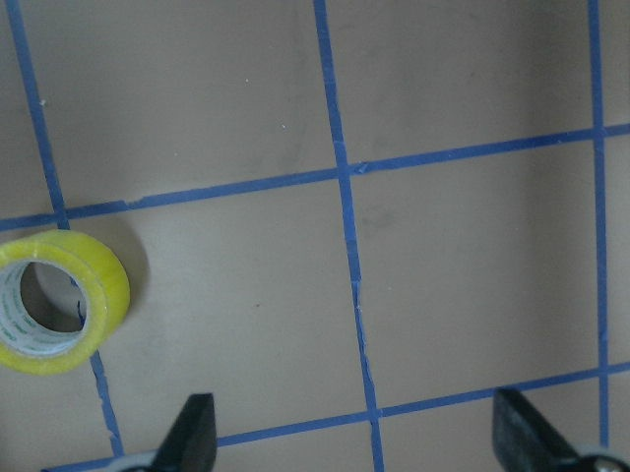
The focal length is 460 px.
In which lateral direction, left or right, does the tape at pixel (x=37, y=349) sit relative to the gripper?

left

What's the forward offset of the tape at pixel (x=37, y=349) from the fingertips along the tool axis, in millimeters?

210 mm

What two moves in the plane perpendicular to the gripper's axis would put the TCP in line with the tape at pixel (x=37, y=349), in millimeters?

left by 243 mm, down by 55 mm

